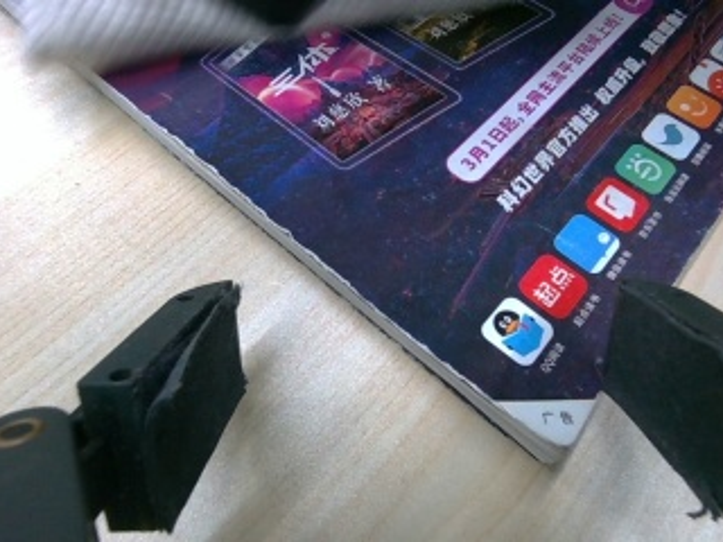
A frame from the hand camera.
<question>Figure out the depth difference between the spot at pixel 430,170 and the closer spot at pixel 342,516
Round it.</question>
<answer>Approximately 3 centimeters.</answer>
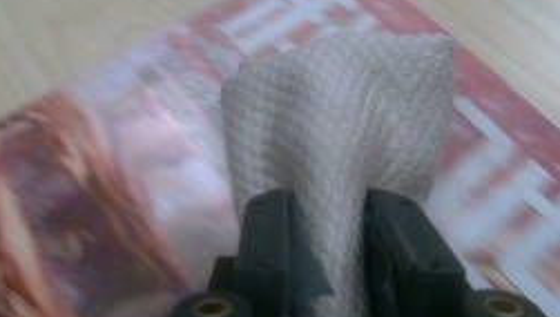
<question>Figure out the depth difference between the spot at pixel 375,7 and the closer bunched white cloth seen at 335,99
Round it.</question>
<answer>Approximately 6 centimeters.</answer>
